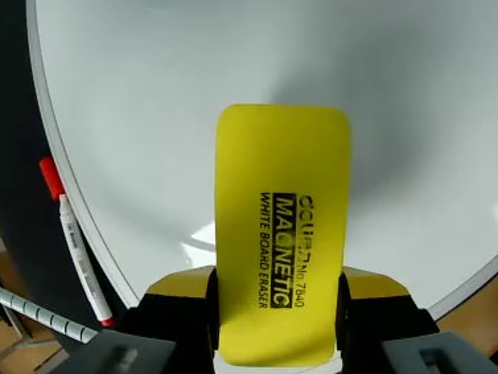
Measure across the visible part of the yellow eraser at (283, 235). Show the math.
Physical size ≈ 4.3 cm
Edges: (215, 235), (344, 235)
Size in pixels = 344 - 215 = 129 px
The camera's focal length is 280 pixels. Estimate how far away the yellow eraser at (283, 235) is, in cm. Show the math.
Depth = focal length · physical size / size in pixels = 280 · 4.3 / 129 = 9.3 cm
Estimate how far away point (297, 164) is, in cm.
9.1
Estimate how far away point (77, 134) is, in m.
0.184
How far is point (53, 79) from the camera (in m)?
0.187
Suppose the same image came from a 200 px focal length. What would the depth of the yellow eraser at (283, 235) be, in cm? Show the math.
Depth = focal length · physical size / size in pixels = 200 · 4.3 / 129 = 6.7 cm
